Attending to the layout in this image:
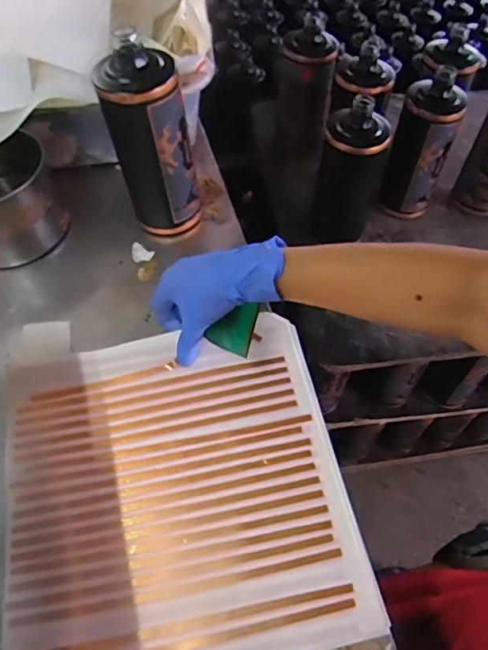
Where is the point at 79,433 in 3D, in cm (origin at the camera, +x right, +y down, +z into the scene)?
(-14.9, 10.1, 43.7)

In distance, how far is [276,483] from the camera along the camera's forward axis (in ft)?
1.321

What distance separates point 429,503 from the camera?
0.987 m

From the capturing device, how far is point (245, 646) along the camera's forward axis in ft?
1.088

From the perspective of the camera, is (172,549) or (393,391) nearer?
(172,549)

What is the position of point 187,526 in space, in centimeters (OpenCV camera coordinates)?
(-4.7, 16.7, 38.4)

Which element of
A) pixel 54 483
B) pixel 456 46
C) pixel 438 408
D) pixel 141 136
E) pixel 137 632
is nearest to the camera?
pixel 137 632

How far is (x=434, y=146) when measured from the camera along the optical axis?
65.0 cm

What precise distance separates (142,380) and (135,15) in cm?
53.9

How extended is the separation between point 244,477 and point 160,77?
1.237ft

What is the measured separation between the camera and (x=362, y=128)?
582 millimetres

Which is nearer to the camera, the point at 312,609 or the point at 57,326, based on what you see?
the point at 312,609

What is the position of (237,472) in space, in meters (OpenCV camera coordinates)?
(-0.006, 0.129, 0.408)

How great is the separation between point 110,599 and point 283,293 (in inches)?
10.91

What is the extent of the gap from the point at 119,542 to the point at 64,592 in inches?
2.06

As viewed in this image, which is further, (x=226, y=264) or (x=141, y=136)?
(x=141, y=136)

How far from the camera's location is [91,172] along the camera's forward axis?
2.189 ft

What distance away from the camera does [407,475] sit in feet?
3.354

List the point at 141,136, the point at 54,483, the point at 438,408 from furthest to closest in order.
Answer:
the point at 438,408
the point at 141,136
the point at 54,483

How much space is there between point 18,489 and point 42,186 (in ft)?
1.088

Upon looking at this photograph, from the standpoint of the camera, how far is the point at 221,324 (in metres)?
0.456

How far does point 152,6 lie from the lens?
72.0 cm

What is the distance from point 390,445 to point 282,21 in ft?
3.367
